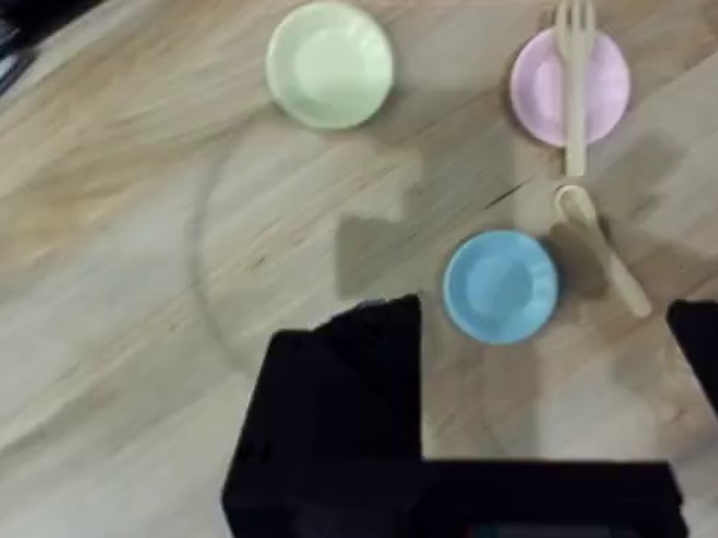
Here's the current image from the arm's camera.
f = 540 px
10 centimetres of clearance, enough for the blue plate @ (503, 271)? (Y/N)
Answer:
Y
